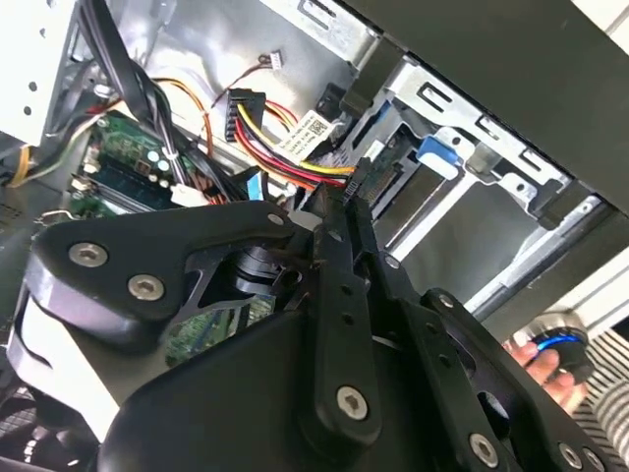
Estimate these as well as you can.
Question: What's the camera depth reading for the point at (285, 330)? In m, please.
Answer: 0.080 m.

Question: Give an estimate of the distance between the black connector at (356, 177) and the point at (311, 257). In m, please.
Answer: 0.054 m.

Question: how far is the point at (51, 362) from the point at (285, 330) in real life
In m, please.
Answer: 0.042 m.

